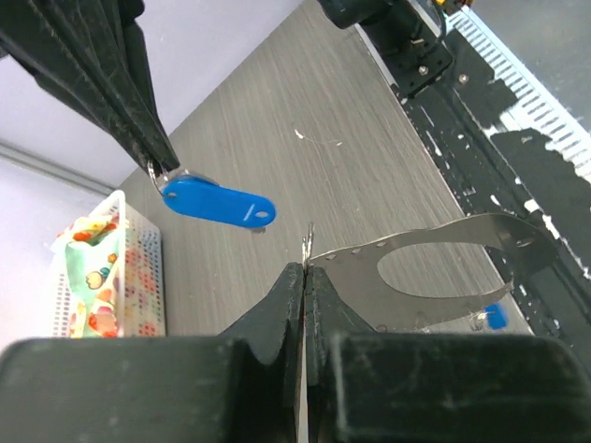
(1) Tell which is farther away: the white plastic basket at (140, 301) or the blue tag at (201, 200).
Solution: The white plastic basket
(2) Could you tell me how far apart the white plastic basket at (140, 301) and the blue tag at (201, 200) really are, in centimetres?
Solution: Roughly 53.5 cm
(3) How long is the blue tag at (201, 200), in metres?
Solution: Roughly 0.048 m
